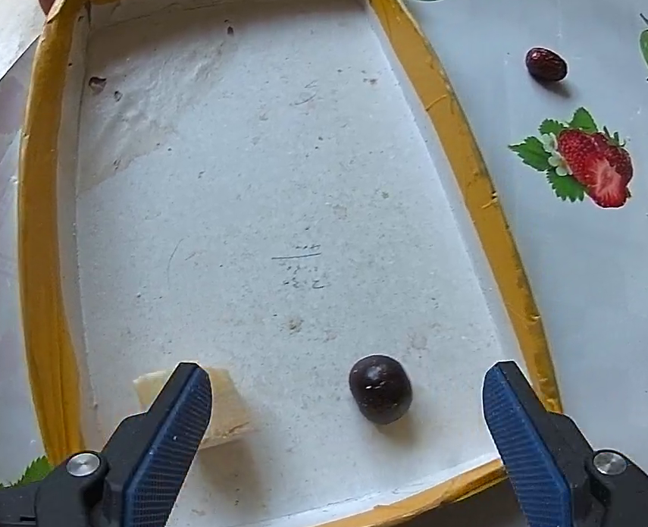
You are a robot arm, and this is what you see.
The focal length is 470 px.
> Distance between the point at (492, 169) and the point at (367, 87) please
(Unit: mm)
Looks like 83 mm.
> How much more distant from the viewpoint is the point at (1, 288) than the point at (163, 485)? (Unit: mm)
by 111 mm
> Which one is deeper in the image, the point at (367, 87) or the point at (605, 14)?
The point at (605, 14) is more distant.
